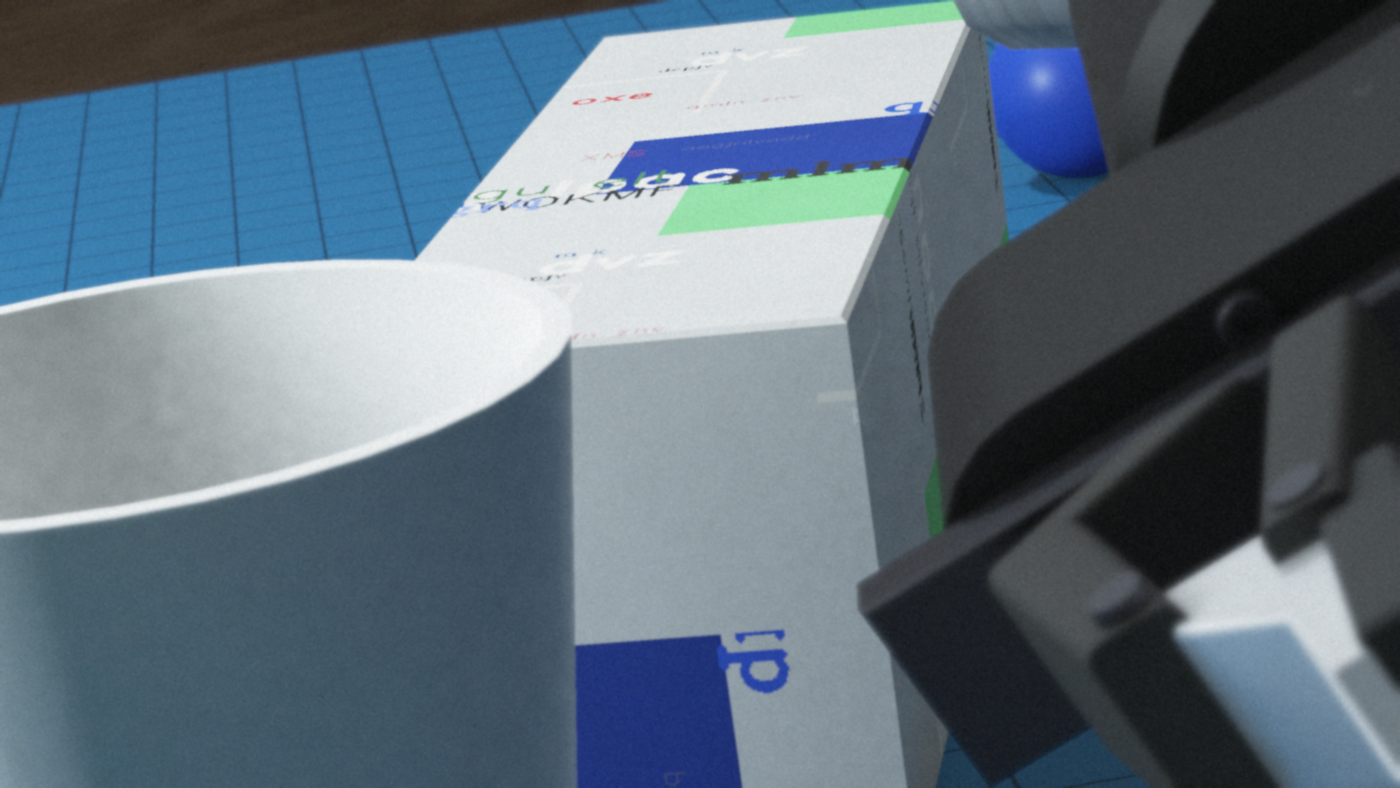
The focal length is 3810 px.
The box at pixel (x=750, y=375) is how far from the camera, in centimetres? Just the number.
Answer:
47.8
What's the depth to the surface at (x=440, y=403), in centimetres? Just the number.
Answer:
41.4
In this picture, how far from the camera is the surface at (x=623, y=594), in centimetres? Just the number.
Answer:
49.0
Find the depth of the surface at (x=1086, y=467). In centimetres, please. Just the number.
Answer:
29.8
